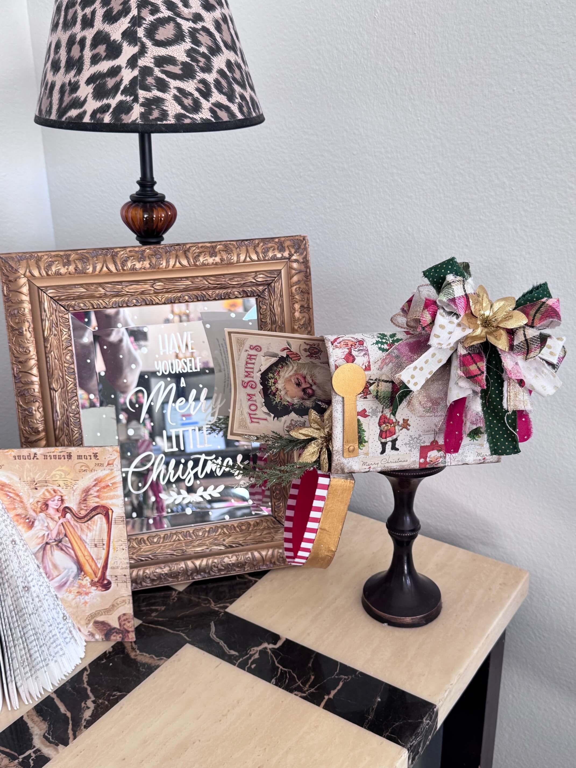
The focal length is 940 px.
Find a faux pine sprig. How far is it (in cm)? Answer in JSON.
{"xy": [284, 447], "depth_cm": 92.7}
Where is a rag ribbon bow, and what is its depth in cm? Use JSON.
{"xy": [478, 355], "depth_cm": 83.8}
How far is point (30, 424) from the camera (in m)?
0.946
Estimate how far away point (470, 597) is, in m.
1.001
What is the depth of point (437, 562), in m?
1.067
